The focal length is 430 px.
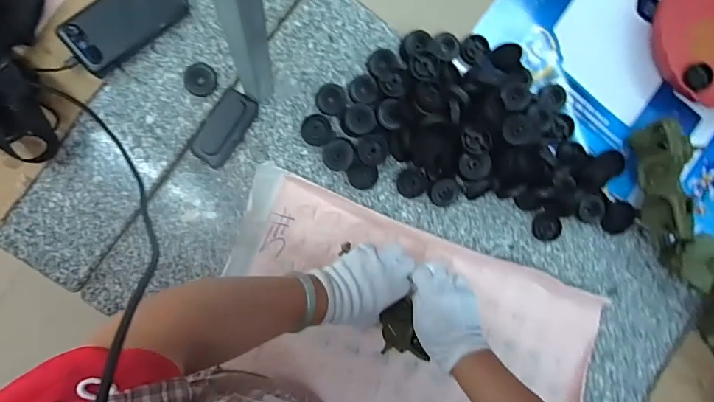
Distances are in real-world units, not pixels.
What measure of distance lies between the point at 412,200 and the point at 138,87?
1.354 feet

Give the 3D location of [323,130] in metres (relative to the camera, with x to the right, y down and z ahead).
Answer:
(-0.048, -0.101, 0.617)

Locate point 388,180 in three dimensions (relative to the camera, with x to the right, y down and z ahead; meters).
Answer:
(0.046, -0.030, 0.636)

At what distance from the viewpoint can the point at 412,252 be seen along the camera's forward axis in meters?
0.636

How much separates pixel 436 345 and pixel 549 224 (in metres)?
0.274

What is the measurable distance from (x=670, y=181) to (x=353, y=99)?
0.472 m

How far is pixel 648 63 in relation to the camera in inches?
27.88

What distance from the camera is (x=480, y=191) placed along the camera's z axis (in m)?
0.630

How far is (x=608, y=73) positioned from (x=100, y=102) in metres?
0.773

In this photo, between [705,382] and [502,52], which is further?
[705,382]

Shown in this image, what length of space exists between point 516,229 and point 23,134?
0.674 meters

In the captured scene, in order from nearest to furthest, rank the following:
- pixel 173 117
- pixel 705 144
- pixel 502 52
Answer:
pixel 173 117, pixel 502 52, pixel 705 144

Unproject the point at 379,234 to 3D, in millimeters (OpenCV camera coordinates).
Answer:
(33, 49, 632)

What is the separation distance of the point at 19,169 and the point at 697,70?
1.005m

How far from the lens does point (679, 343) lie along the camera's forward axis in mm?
721

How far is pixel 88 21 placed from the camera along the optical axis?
0.545m

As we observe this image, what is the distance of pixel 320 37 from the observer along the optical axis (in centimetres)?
62.4

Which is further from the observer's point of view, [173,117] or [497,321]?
[497,321]

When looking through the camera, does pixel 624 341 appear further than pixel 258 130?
Yes

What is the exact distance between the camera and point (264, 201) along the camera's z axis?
60.0cm

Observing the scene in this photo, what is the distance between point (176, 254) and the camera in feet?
1.922

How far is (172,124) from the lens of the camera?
58.6cm

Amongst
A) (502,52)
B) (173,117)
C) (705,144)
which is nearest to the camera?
(173,117)
